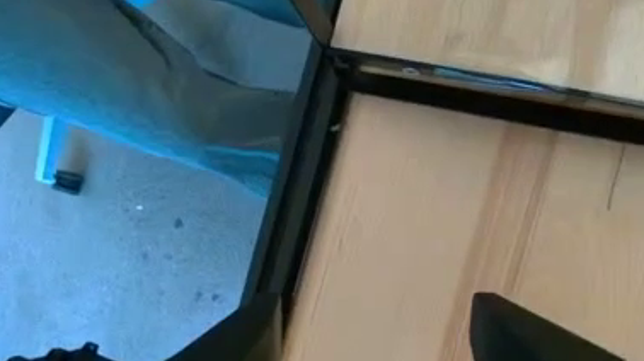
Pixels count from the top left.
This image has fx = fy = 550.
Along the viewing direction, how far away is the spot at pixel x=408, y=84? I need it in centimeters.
About 24.9 cm

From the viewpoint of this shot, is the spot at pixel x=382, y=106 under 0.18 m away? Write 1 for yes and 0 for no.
0

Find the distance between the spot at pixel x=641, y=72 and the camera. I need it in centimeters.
About 19.4 cm

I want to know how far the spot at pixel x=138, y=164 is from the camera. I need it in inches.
About 49.1 in

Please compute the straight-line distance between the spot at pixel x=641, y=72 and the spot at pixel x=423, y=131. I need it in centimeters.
About 9.6 cm

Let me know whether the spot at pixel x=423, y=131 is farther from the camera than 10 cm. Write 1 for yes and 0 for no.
1

